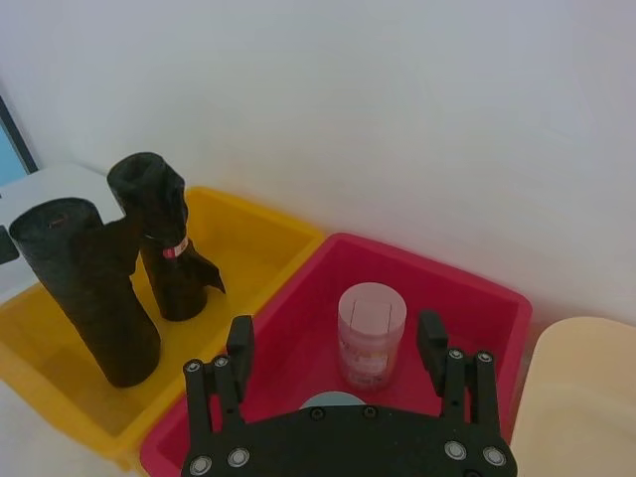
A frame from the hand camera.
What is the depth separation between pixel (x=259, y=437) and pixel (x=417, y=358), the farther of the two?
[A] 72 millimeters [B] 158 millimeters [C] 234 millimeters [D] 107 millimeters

C

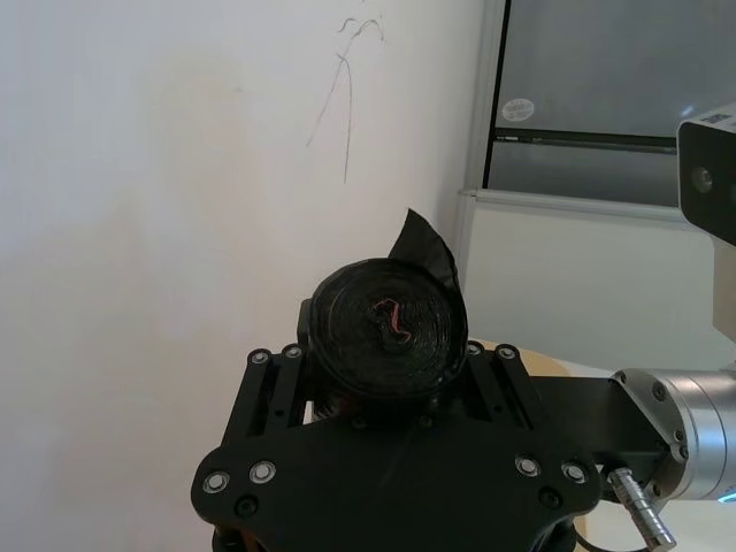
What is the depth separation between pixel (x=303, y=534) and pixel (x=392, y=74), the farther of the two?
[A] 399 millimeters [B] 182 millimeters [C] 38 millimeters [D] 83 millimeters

A

